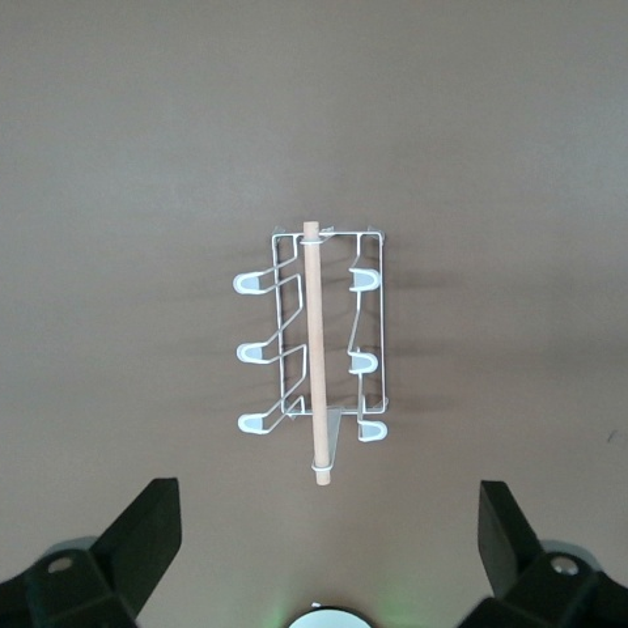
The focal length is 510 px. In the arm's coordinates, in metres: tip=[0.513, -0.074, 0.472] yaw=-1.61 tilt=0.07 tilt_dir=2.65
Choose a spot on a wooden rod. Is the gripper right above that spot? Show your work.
Wooden rod: pixel (312, 228)
Going straight down, the gripper lands at: (364, 313)
Error right in the picture ≈ -0.039 m
Error up in the picture ≈ 0.100 m
Picture right, in the arm's axes = (cos(yaw), sin(yaw)) = (cos(-1.61), sin(-1.61)) = (-0.039, -0.999)
Picture up, in the arm's axes = (-sin(yaw), cos(yaw)) = (0.999, -0.039)
Move = error right · picture right + error up · picture up = -0.039 · (-0.039, -0.999) + 0.100 · (0.999, -0.039) = (0.101, 0.035) m
New position = tip + move = (0.513, -0.074) + (0.101, 0.035) = (0.614, -0.039) m
Length of the move = √(0.101² + 0.035²) = 0.107 m
Lined up (within 0.02 m)? 0.107 ≥ 0.02, so no
